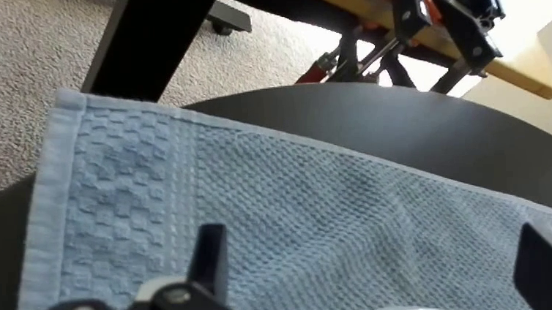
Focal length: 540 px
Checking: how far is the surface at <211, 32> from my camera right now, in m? Around 1.533 m
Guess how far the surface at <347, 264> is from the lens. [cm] Around 26.6 cm
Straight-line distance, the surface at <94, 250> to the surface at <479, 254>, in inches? Around 9.5 in
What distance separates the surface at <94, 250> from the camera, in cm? Around 20.2 cm
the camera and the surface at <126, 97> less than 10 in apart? No
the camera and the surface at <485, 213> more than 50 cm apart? No
